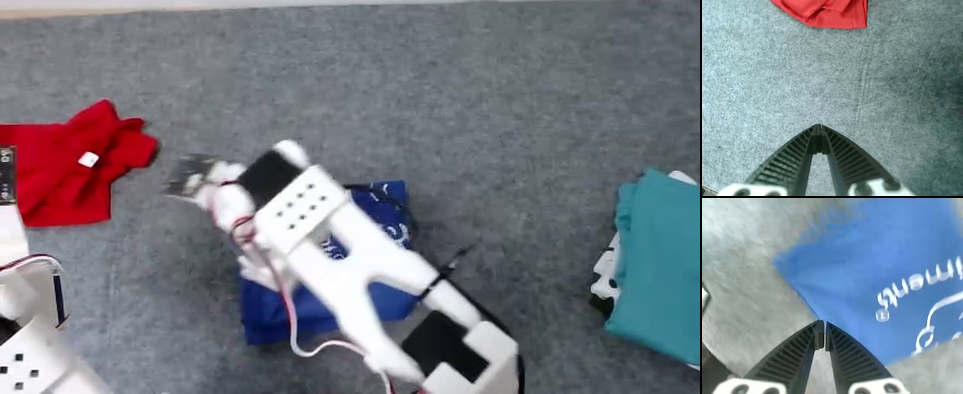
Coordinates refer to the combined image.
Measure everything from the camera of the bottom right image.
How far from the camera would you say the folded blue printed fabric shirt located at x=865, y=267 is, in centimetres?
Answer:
Around 17.5cm.
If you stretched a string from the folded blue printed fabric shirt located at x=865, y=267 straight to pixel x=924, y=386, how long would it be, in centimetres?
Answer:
About 20.3cm.
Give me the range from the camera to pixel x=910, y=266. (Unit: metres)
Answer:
It's 0.175m away.
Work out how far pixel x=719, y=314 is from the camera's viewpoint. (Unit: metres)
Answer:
Around 0.194m.
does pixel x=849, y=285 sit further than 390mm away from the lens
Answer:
no
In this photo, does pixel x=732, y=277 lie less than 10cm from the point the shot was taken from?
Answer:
no
